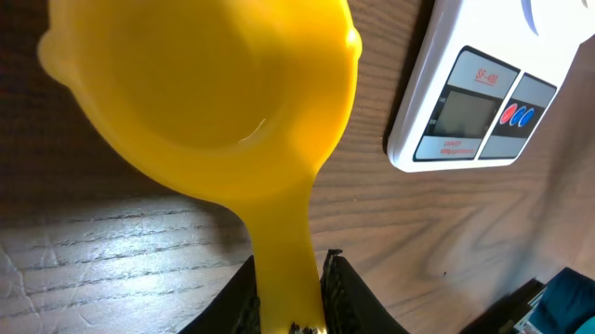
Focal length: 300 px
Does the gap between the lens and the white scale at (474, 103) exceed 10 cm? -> yes
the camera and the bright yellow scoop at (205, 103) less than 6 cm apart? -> no
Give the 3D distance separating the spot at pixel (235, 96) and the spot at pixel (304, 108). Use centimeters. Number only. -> 2.1
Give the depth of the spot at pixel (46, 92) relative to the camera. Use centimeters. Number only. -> 7.2
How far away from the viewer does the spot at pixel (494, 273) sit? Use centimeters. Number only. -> 37.3
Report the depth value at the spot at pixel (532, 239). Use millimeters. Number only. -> 432
